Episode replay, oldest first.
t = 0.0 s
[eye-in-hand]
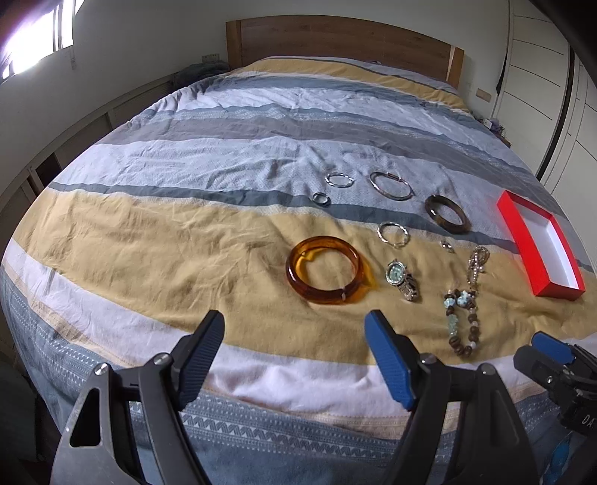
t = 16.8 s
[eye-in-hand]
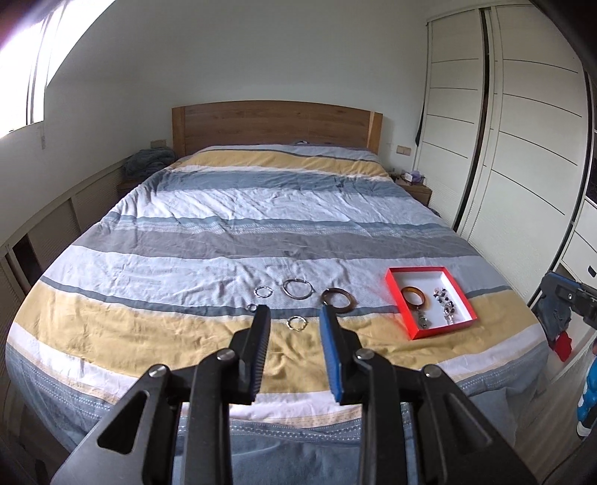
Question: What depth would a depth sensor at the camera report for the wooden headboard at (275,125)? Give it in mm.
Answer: 1713 mm

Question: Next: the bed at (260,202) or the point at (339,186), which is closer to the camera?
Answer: the bed at (260,202)

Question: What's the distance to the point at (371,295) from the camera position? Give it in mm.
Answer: 534 mm

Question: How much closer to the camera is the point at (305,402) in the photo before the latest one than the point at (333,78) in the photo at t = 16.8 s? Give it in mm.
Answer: 1411 mm

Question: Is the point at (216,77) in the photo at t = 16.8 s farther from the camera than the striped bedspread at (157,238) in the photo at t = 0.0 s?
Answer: yep

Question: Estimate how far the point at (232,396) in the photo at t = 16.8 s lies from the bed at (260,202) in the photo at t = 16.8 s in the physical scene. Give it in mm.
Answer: 957 mm

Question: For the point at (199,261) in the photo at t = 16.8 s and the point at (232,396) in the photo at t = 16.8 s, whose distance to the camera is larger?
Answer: the point at (199,261) in the photo at t = 16.8 s

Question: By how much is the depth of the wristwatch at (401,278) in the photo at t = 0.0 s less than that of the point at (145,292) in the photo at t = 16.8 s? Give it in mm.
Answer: 256 mm

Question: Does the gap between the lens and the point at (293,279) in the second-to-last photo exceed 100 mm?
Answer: yep

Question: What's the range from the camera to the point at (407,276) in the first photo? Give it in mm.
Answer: 212 mm

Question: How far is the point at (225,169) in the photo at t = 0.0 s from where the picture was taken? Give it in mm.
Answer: 329 mm

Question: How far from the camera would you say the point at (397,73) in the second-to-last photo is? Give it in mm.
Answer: 1041 mm

